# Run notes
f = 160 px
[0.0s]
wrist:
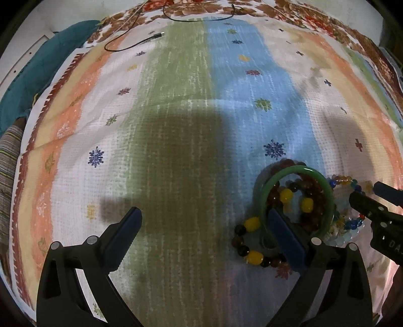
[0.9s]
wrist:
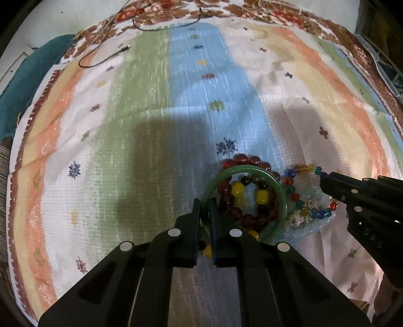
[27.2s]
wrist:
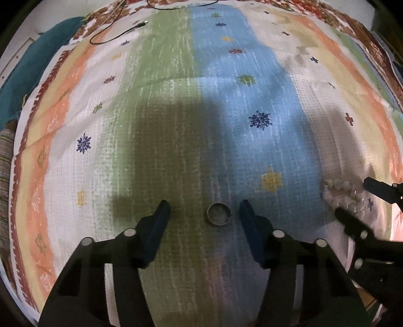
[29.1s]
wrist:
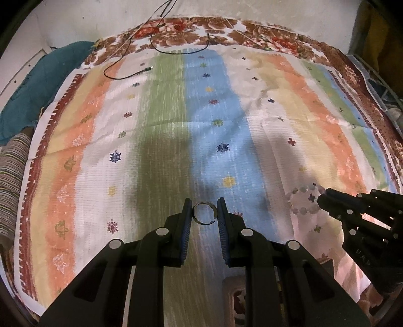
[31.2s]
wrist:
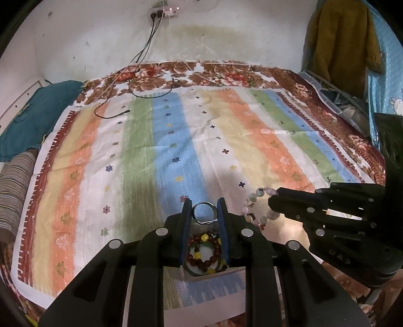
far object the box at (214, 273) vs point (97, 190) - Point (97, 190)
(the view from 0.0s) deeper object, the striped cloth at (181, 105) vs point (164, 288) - The striped cloth at (181, 105)
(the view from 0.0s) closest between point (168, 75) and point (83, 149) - Point (83, 149)
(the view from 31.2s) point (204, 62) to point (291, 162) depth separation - 402 millimeters
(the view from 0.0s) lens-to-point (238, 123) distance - 151 millimeters
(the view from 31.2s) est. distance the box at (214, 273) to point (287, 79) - 1224 millimeters
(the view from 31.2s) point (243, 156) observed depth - 434 millimeters
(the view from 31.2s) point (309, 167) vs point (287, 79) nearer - Point (309, 167)
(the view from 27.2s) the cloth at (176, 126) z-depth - 138 millimeters
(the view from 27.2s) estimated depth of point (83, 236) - 109 millimeters
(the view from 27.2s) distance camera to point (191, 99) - 147 millimeters
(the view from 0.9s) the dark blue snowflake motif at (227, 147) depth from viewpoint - 159 millimeters
